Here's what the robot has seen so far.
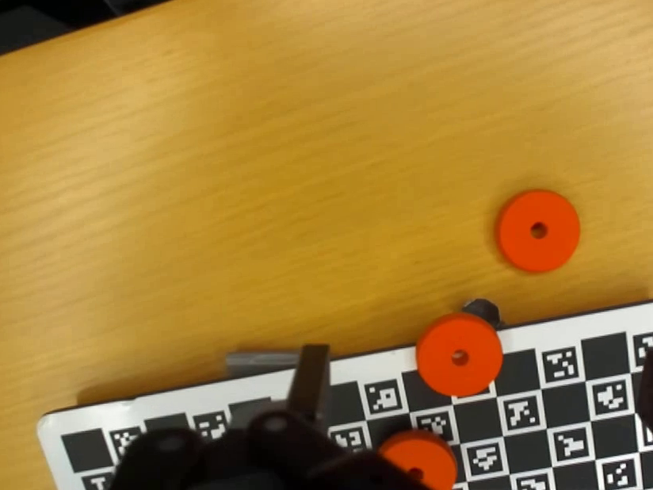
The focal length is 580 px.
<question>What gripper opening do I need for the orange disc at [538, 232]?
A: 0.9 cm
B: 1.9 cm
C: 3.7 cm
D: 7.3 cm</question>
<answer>C</answer>
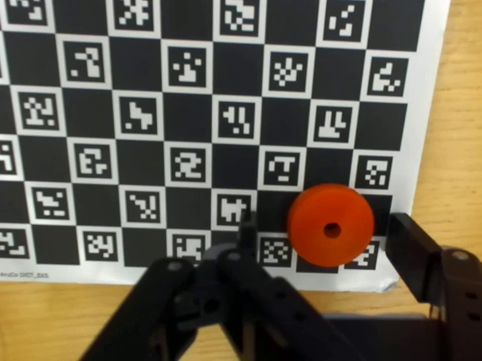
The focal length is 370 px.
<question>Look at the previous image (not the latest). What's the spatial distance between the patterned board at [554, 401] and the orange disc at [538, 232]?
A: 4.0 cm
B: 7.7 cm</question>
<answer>B</answer>
